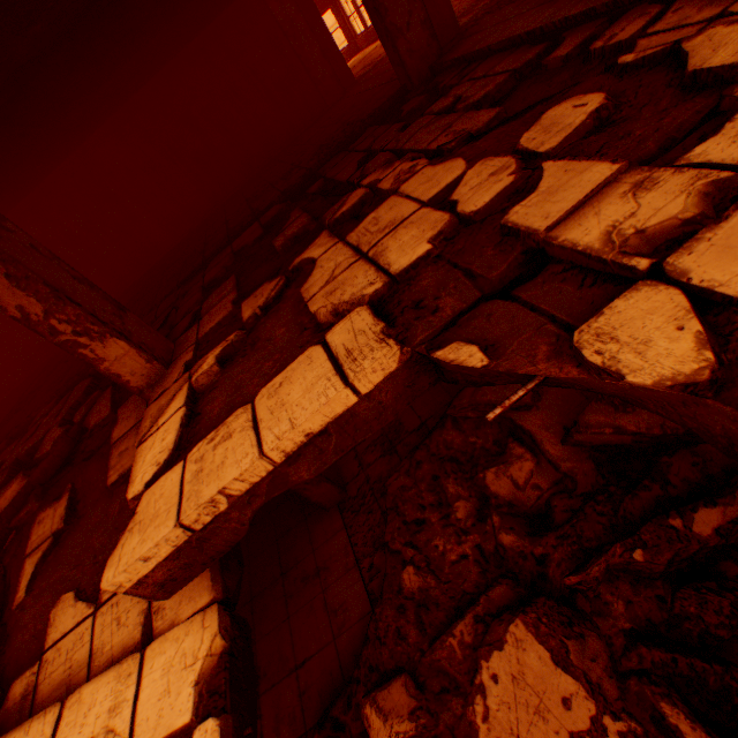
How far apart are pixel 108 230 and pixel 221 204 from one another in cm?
279

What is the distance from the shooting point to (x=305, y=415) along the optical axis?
183 cm

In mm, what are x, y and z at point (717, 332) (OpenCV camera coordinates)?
(1032, -107, 1092)

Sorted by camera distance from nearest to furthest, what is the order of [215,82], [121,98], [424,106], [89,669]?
[89,669]
[424,106]
[121,98]
[215,82]

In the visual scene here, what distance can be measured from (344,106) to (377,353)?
8.57 metres

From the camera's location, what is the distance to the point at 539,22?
144 inches

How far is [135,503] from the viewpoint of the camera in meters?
2.37

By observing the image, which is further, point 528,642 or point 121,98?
point 121,98

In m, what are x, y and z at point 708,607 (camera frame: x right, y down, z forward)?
(1.94, 1.36, 2.11)

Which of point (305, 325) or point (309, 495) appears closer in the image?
point (305, 325)

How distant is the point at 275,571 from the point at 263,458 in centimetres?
415

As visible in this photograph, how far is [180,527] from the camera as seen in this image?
1883 millimetres

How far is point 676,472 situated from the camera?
2.74m

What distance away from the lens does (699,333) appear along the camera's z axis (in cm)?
108

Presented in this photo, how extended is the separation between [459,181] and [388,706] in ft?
13.3

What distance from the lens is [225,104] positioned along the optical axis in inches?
344

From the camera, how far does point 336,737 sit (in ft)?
10.5

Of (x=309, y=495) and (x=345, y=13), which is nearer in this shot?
(x=309, y=495)

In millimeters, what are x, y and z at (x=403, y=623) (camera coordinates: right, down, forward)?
(320, 2390, 3469)

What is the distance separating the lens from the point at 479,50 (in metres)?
4.36

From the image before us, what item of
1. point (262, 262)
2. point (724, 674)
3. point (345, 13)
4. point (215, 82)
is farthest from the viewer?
point (345, 13)

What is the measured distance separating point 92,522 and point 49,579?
22.4 inches

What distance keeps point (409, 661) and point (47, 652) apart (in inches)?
112
